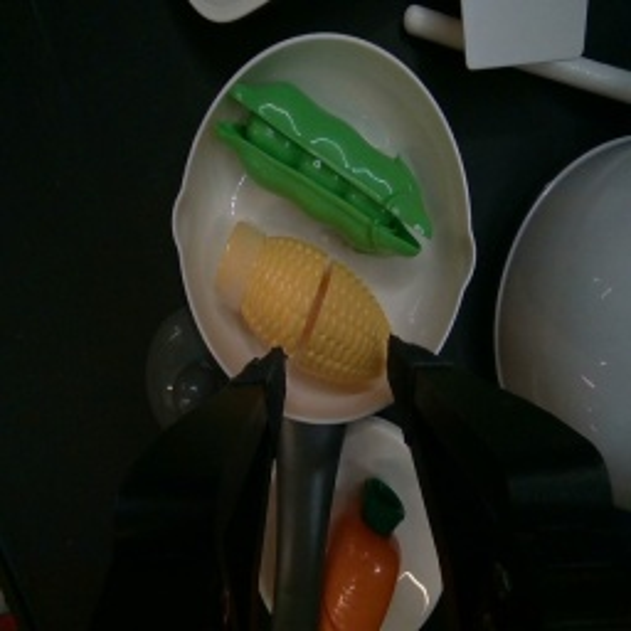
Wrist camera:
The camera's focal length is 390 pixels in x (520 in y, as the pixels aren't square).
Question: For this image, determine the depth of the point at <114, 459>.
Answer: Maybe 23.1 centimetres.

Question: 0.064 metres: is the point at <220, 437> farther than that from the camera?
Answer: Yes.

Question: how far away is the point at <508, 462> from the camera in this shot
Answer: 7.3 centimetres.

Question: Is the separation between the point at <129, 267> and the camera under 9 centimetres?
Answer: No.

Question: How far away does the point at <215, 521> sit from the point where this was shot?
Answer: About 7.1 centimetres.

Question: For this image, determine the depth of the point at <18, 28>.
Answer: It's about 20.7 centimetres away.

